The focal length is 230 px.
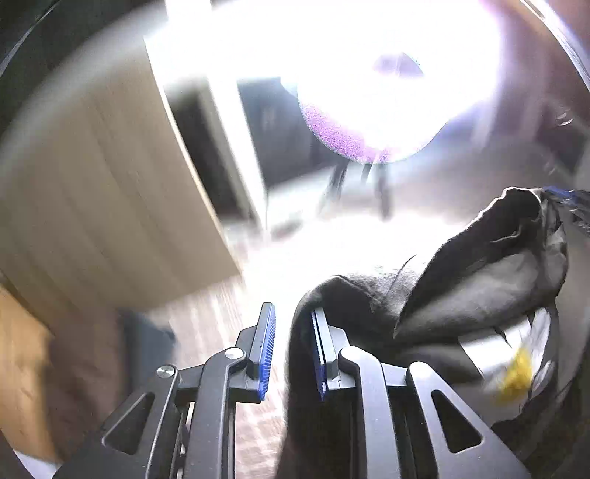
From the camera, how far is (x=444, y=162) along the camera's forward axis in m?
0.645

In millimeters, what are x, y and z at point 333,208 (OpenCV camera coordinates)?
(103, -101, 571)

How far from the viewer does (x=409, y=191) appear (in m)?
0.578

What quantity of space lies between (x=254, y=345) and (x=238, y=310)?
37.5 centimetres

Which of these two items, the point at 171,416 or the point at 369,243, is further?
the point at 369,243

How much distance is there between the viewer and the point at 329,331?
0.091 metres

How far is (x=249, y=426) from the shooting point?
283 millimetres

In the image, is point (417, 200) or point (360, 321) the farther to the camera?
point (417, 200)

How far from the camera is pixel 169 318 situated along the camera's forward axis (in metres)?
0.422

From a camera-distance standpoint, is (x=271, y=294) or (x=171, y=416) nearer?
(x=171, y=416)

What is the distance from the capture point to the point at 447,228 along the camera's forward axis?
48.1cm

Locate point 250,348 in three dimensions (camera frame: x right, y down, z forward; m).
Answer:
(-0.017, 0.039, 0.081)

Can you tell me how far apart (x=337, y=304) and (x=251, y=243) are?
44.8 centimetres

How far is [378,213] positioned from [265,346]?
530mm

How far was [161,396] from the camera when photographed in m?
0.049

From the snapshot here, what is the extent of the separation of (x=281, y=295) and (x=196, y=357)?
0.216 meters

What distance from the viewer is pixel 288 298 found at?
0.442 m
